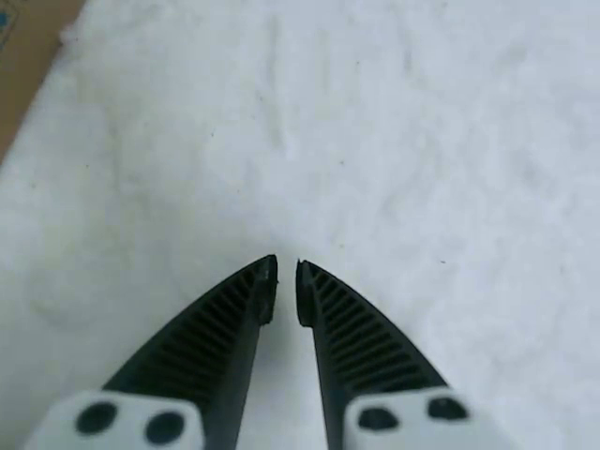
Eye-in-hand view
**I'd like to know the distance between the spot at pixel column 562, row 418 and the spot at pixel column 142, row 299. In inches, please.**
6.7 inches

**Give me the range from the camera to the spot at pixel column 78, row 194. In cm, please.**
16.5 centimeters

